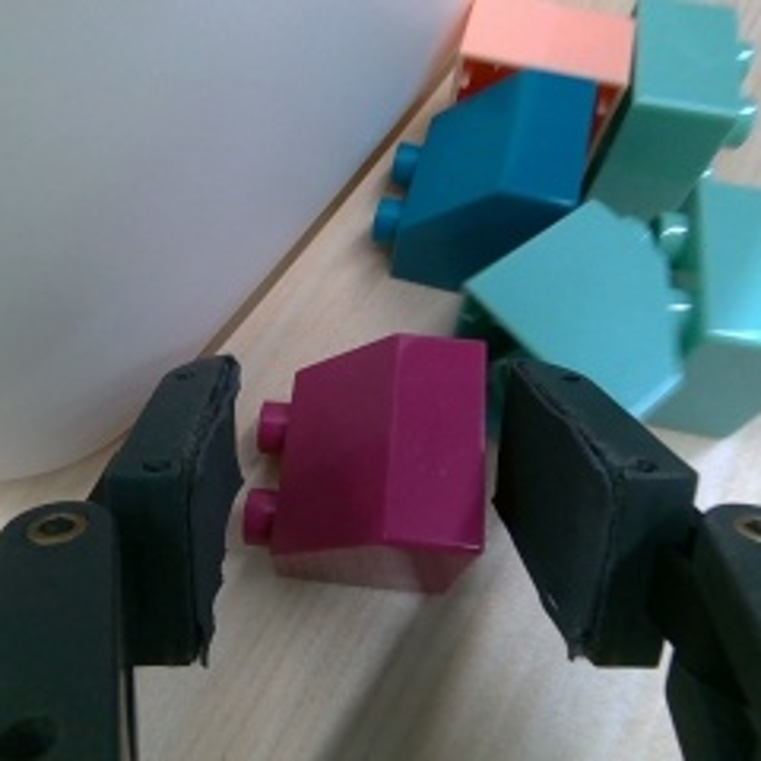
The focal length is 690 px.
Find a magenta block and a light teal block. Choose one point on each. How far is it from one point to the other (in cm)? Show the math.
Magenta block: pixel (366, 521), depth ≈ 8.2 cm
Light teal block: pixel (749, 267), depth ≈ 10.7 cm
Difference in the image plane ≈ 7.1 cm
Depth difference = 10.7 − 8.2 = 2.5 cm
Straight-line distance = √(difference in the image plane² + depth difference²) = √(7.1² + 2.5²) = 7.5 cm
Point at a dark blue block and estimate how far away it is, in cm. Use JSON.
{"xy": [493, 175], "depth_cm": 11.8}
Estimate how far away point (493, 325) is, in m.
0.096
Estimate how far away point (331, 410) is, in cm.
9.4
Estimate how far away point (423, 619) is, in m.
0.114
